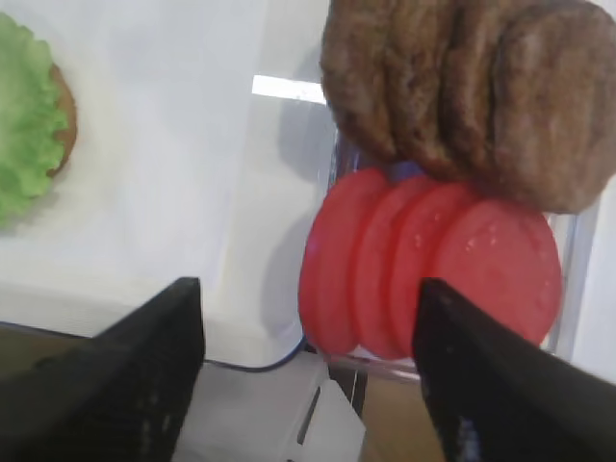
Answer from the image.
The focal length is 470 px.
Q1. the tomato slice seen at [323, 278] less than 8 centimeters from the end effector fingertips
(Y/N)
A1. Y

